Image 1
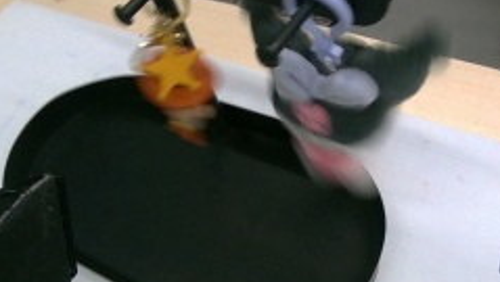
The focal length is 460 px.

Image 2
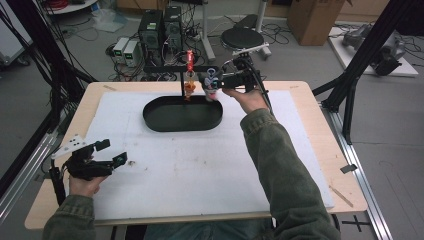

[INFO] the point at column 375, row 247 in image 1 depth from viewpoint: 29 cm
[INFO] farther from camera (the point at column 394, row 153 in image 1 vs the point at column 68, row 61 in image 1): the point at column 68, row 61 in image 1
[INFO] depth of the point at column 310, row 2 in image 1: 17 cm
